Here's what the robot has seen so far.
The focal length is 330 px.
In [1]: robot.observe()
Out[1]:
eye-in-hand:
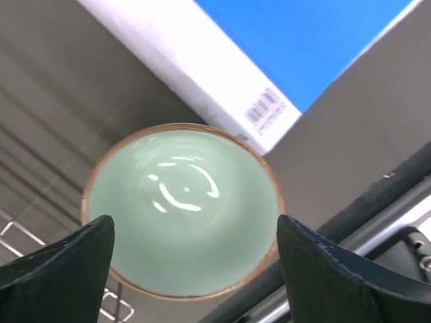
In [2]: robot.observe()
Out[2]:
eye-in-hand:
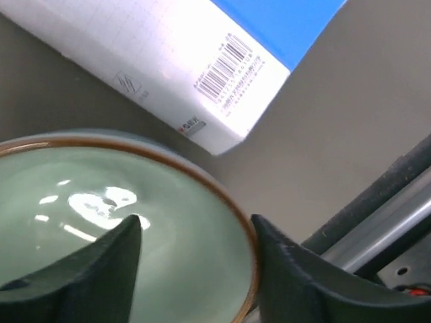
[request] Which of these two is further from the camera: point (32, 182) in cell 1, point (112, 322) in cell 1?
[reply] point (112, 322) in cell 1
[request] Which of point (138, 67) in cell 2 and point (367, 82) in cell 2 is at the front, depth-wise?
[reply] point (138, 67) in cell 2
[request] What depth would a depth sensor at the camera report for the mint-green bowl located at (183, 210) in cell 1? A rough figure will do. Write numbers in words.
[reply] two hundred thirty-nine millimetres
